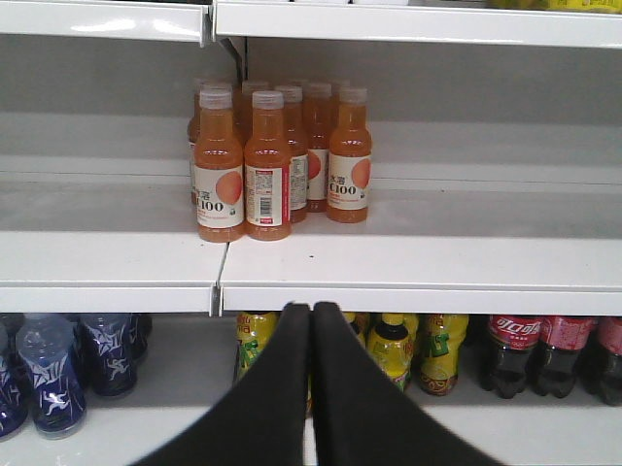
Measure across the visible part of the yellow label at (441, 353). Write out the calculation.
True size ≈ 5.8 cm
Edge pixels: (421, 351), (458, 355)
Apparent size = √((458 − 421)² + (355 − 351)²) = 37 px
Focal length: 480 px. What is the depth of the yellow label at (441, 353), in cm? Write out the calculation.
Depth = focal length × true size ÷ apparent size = 480 × 5.8 ÷ 37 = 75.2 cm
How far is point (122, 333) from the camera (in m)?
0.766
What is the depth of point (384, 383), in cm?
8.1
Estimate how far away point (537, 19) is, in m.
0.443
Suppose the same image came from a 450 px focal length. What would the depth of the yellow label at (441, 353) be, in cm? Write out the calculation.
Depth = focal length × true size ÷ apparent size = 450 × 5.8 ÷ 37 = 70.5 cm
